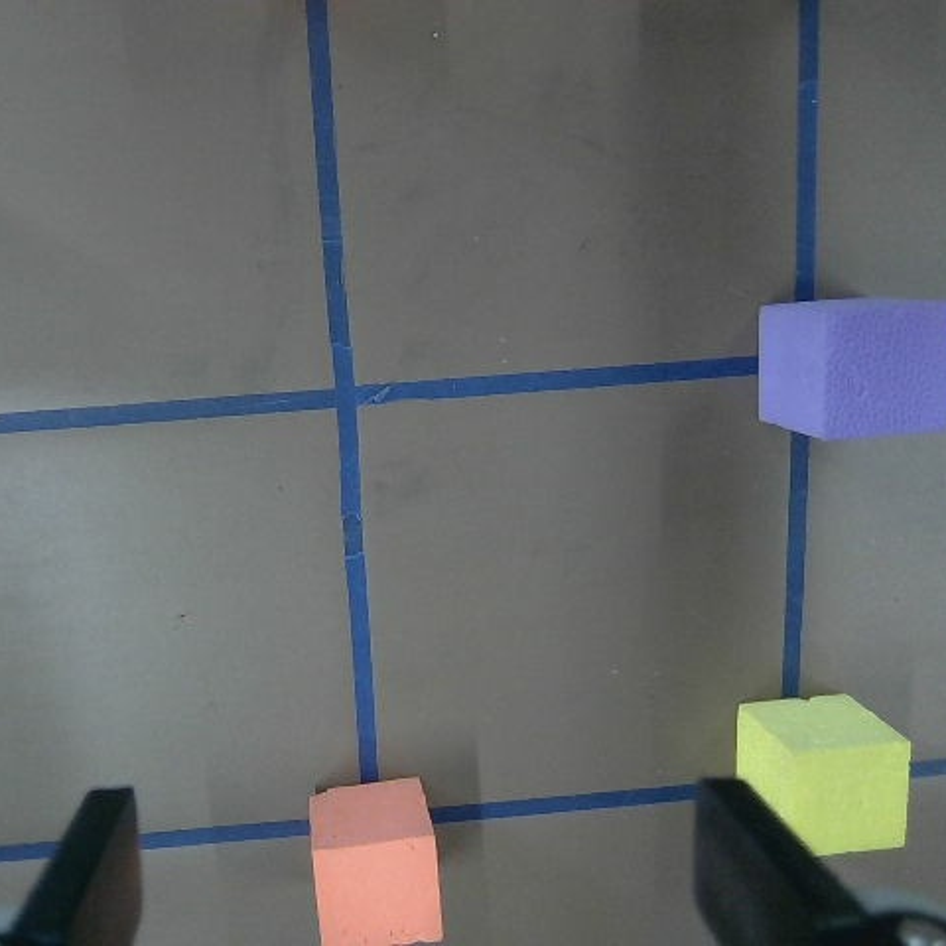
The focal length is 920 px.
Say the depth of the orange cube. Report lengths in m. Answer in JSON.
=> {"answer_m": 0.447}
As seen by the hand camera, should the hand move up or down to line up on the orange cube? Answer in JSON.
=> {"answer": "down"}
